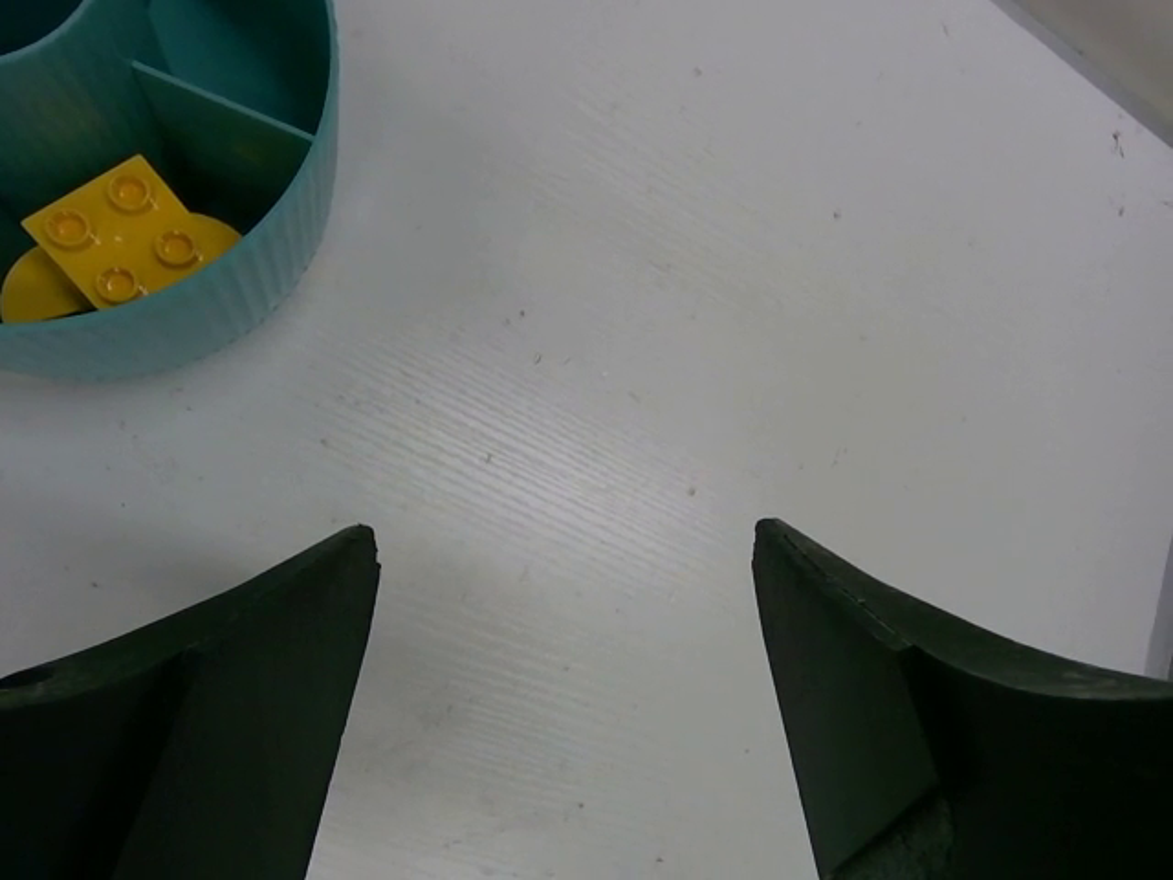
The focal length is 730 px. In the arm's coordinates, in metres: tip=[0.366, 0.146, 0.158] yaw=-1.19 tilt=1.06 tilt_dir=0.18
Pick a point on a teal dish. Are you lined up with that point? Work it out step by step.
Teal dish: at (132, 87)
Where the gripper would land if it went straight down: (462, 549)
Error right in the picture: about -0.094 m
Error up in the picture: about 0.104 m
Picture right, in the arm's axes = (cos(yaw), sin(yaw)) = (cos(-1.19), sin(-1.19)) = (0.372, -0.928)
Picture up, in the arm's axes = (-sin(yaw), cos(yaw)) = (0.928, 0.372)
Move = error right * picture right + error up * picture up = -0.094 * (0.372, -0.928) + 0.104 * (0.928, 0.372) = (0.062, 0.126) m
New position = tip + move = (0.366, 0.146) + (0.062, 0.126) = (0.428, 0.272) m
Distance to move = sqrt(0.062^2 + 0.126^2) = 0.140 m
Lined up (within 0.02 m)? 0.140 >= 0.02, so no
